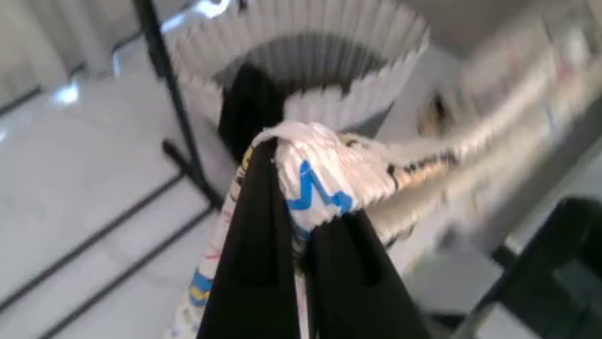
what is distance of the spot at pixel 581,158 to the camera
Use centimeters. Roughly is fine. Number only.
127

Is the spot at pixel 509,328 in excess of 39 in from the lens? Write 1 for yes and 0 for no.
0

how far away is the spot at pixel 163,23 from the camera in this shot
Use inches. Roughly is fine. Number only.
61

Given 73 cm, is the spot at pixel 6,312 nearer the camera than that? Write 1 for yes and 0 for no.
0

